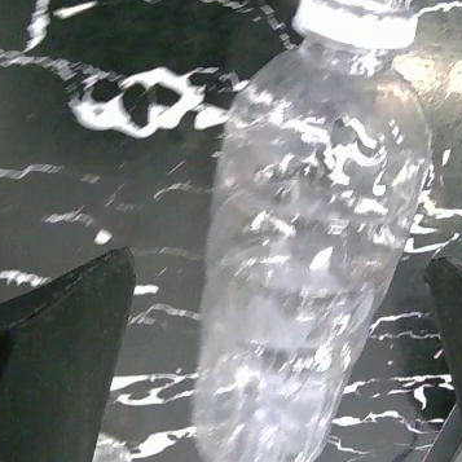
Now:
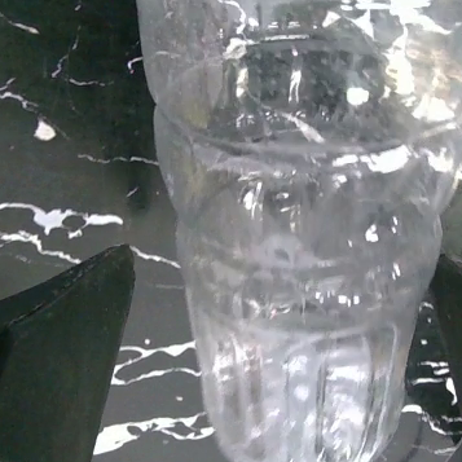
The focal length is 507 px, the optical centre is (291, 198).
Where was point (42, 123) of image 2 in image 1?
[100, 232]
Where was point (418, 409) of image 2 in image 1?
[395, 414]
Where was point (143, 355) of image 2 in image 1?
[175, 380]
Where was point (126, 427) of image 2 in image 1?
[166, 435]
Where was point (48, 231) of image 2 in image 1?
hidden
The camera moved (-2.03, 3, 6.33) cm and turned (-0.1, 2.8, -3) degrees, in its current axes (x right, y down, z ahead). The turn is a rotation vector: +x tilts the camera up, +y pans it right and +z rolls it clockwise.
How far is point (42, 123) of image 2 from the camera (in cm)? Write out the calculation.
Match in image 1: (100, 232)
Lens distortion: small
With the camera's turn undone = (100, 232) rotated by (0.1, -2.8, 3) degrees = (70, 221)
Disparity in y = 221 - 123 = 98 px
Pixels from centre = 221 - 198 = 23 px
Depth = (focal length * move down - pixels from centre * move ahead) / disparity = (507 * 3 - 23 * 6.33) / 98 = (1521 - 145.59) / 98 = 1375.41 / 98 = 14.0 cm
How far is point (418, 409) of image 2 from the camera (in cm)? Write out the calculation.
Match in image 1: (395, 414)
Lens distortion: small
With the camera's turn undone = (395, 414) rotated by (0.1, -2.8, 3) degrees = (358, 416)
Disparity in x = 358 - 418 = -60 px
Pixels from centre = 358 - 291 = 67 px
Depth = (focal length * move right - pixels from centre * move ahead) / disparity = (507 * (-2.03) - 67 * 6.33) / (-60) = (-1029.21 - 424.11) / (-60) = -1453.32 / (-60) = 24.2 cm
